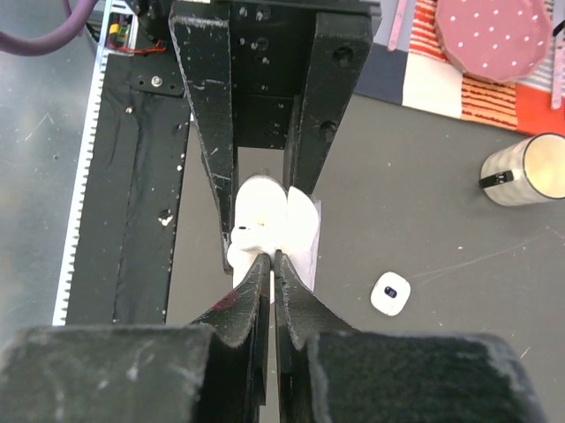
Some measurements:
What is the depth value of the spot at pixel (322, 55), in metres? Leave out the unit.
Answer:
0.13
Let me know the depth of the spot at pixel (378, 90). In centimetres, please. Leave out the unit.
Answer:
51
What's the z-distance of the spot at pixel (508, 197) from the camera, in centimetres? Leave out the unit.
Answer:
48
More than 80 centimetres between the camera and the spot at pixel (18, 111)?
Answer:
Nope.
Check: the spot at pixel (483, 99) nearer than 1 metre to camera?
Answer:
Yep.
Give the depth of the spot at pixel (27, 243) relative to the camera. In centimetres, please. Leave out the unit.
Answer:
41
